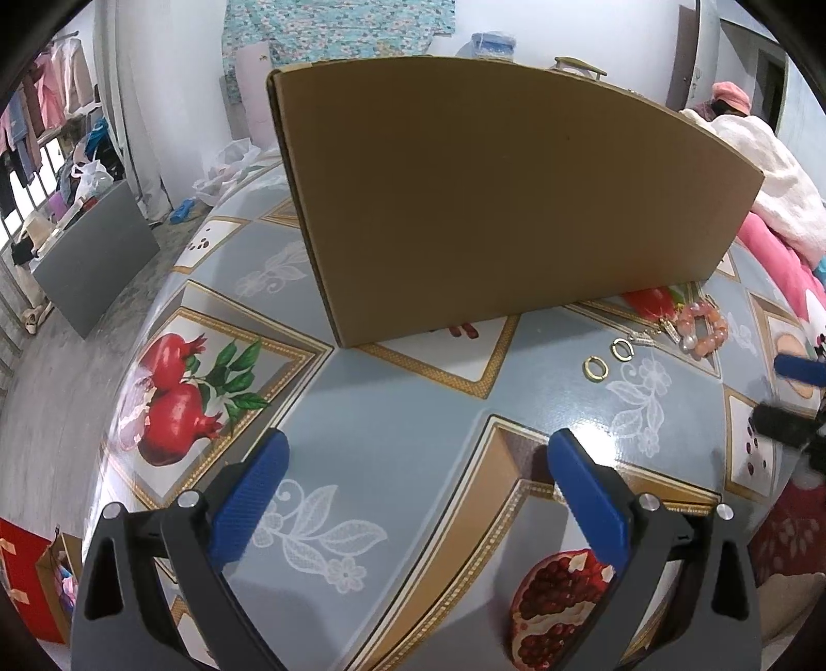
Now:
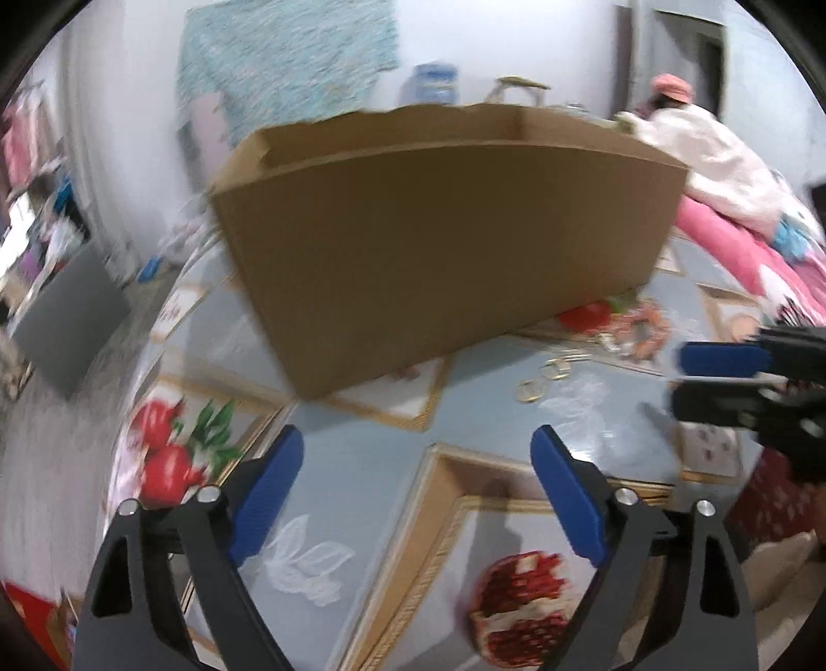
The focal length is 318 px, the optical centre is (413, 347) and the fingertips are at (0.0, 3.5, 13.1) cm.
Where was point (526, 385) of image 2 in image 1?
[592, 362]
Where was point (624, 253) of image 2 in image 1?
[691, 245]
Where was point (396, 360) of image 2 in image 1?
[450, 317]
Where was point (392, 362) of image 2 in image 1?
[445, 319]
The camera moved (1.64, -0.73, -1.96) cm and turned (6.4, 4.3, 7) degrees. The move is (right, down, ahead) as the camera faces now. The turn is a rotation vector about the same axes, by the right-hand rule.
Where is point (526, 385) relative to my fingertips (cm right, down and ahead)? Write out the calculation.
Match in image 1: (592, 362)
Lens distortion: too large to triangulate
Estimated depth ≈ 15.5 cm
Right of the camera ≈ 5.8 cm
Down from the camera ≈ 1.9 cm
From the fingertips = (right, down, depth) - fingertips = (5.8, 1.9, 15.5) - (0.0, 3.5, 13.1) = (5.8, -1.6, 2.4) cm
Between the fingers? no
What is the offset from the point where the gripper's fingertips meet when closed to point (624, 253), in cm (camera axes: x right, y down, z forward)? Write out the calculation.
Match in image 1: (691, 245)
Lens distortion: too large to triangulate
Estimated depth ≈ 17.2 cm
Right of the camera ≈ 14.2 cm
Down from the camera ≈ -6.3 cm
From the fingertips = (right, down, depth) - fingertips = (14.2, -6.3, 17.2) - (0.0, 3.5, 13.1) = (14.2, -9.8, 4.1) cm
Between the fingers? no
